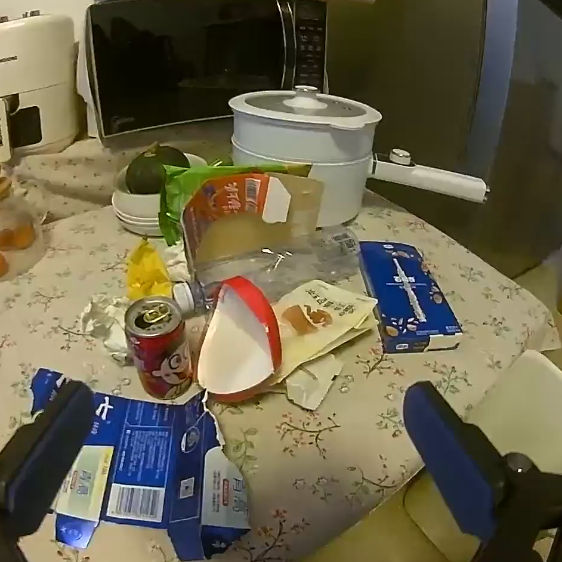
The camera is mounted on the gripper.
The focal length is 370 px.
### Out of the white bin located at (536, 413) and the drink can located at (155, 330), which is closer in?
The drink can, it seems.

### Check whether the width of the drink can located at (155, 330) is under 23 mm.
No.

